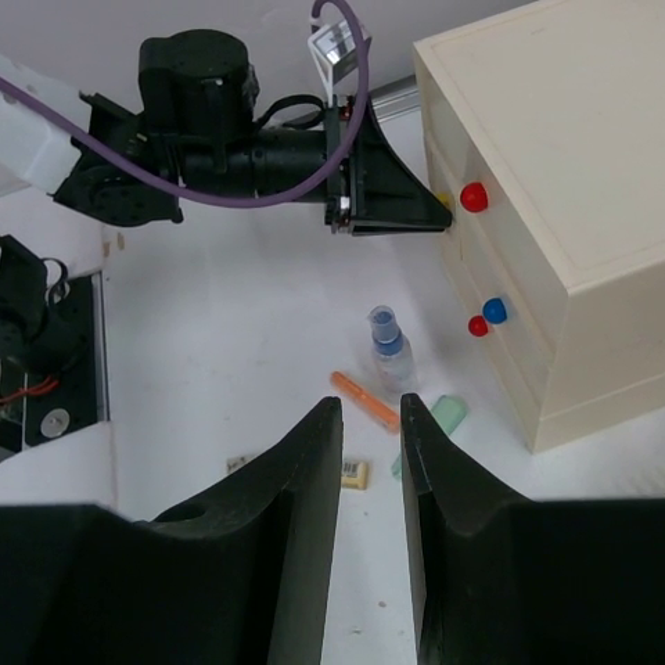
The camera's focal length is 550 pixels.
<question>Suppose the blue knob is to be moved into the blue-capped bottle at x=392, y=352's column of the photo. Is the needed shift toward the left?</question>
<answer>yes</answer>
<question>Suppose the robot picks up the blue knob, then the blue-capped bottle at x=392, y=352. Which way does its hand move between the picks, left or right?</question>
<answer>left</answer>
